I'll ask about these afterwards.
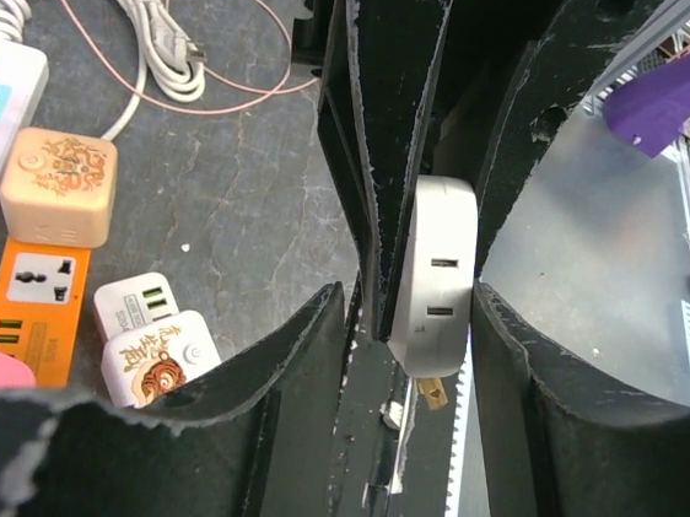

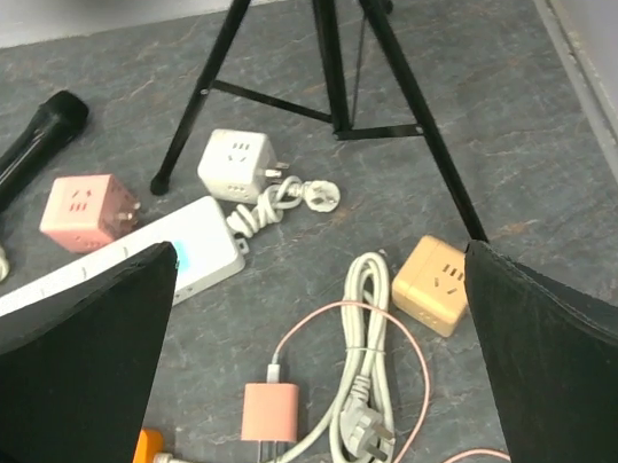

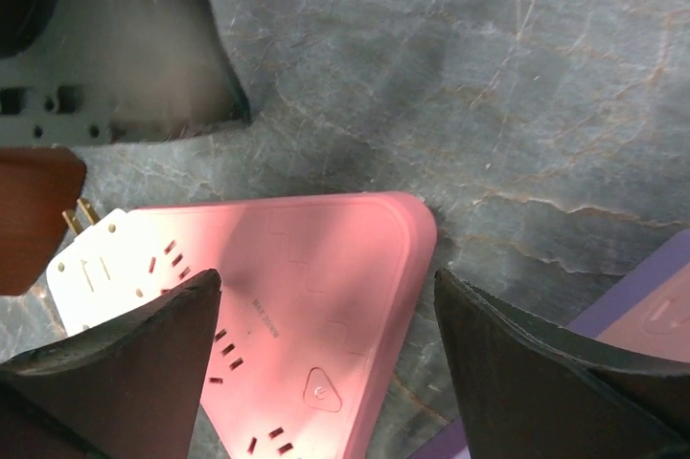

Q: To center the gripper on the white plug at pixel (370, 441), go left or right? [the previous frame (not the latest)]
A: Right.
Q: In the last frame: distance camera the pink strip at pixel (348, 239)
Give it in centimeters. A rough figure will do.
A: Approx. 14 cm.
